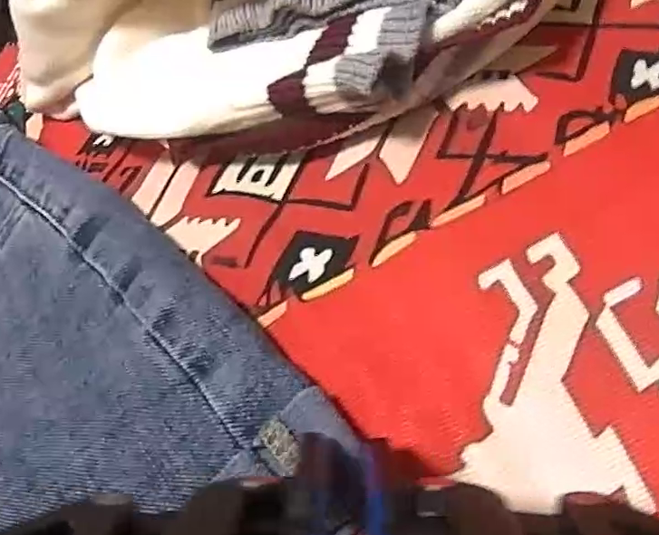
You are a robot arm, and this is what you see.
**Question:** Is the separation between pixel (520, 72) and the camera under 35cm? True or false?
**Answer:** true

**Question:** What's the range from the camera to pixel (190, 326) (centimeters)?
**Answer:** 20.2cm

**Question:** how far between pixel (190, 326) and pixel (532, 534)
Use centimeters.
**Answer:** 14.0cm

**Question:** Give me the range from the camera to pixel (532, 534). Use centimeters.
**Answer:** 8.2cm

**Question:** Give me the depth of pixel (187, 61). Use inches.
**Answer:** 9.7in

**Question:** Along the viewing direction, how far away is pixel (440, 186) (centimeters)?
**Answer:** 20.8cm

